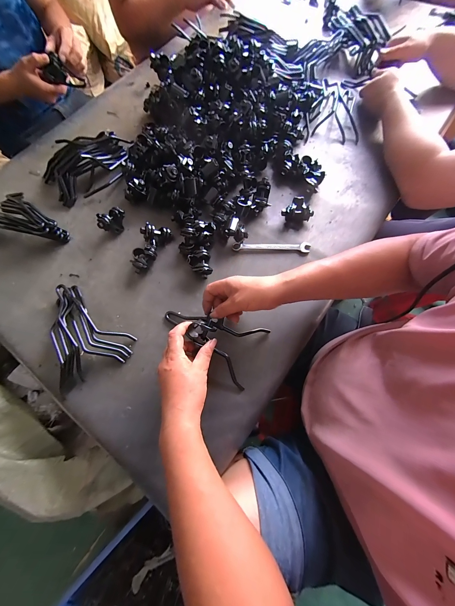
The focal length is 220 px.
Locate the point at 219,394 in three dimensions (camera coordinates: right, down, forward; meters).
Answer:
(-0.015, 0.161, 0.393)

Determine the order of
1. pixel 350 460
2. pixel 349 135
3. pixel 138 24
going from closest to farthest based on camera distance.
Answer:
pixel 350 460, pixel 349 135, pixel 138 24

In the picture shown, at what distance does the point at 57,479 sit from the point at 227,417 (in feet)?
1.217

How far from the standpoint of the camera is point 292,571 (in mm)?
264

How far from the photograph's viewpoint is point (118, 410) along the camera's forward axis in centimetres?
39.0

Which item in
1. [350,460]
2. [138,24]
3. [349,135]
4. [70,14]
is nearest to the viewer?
[350,460]

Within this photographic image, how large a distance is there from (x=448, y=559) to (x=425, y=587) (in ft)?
0.102

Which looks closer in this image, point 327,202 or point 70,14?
point 327,202

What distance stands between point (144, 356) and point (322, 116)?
2.653 feet

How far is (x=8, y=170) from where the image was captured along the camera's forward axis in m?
0.611

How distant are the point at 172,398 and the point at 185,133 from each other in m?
0.548

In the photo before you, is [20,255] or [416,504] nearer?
[416,504]

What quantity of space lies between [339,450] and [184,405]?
0.672ft

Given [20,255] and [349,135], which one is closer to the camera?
[20,255]

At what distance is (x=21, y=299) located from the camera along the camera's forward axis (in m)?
0.477

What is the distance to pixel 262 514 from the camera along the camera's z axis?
0.927ft

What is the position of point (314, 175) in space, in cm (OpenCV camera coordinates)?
(20.5, -30.2, 52.9)

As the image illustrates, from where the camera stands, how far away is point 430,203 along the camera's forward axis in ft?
1.651

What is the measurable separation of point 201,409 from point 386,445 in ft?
0.711

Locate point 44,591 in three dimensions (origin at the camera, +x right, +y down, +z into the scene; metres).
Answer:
(-0.826, 1.302, 1.012)

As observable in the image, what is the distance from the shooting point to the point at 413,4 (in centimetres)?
80.6

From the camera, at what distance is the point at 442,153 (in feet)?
1.474

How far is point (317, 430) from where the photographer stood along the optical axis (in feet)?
1.141
